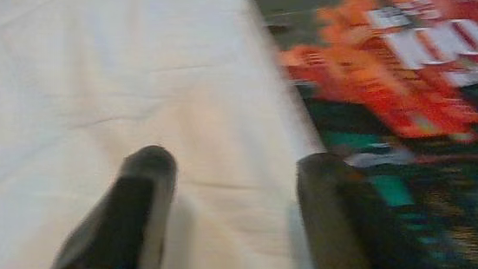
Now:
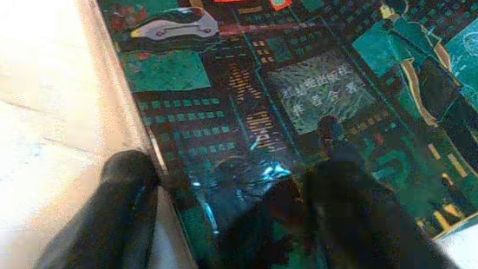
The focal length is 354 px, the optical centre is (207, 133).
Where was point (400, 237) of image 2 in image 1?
on the gripper
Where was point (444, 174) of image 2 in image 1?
out of view
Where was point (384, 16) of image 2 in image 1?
out of view
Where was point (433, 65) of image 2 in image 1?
out of view
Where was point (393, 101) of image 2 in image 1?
out of view
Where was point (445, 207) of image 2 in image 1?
out of view
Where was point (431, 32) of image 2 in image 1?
out of view
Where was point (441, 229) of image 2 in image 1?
out of view
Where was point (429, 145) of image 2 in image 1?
out of view
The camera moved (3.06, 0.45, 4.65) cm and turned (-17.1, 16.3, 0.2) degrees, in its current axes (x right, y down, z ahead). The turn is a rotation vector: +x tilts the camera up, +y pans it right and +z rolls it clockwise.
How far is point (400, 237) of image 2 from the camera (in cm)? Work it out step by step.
Match in image 1: it moves with the camera, so can't triangulate
Depth ≈ 6.3 cm
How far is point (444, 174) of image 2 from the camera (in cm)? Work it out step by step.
Match in image 1: out of view, so can't triangulate
Depth ≈ 11.4 cm
